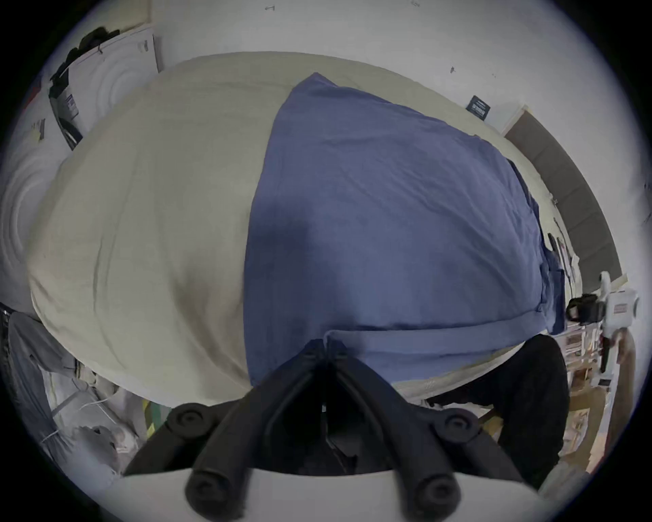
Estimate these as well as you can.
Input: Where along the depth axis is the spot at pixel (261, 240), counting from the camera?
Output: About 15.2 cm.
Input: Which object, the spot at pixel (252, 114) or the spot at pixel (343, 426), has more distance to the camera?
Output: I'd go with the spot at pixel (252, 114).
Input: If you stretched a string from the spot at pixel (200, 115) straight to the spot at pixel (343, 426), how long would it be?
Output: I'd say 39.5 cm.
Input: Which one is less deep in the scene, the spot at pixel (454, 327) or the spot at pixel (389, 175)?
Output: The spot at pixel (454, 327) is closer to the camera.
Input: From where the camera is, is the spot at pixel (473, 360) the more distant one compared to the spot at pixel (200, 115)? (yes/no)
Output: no
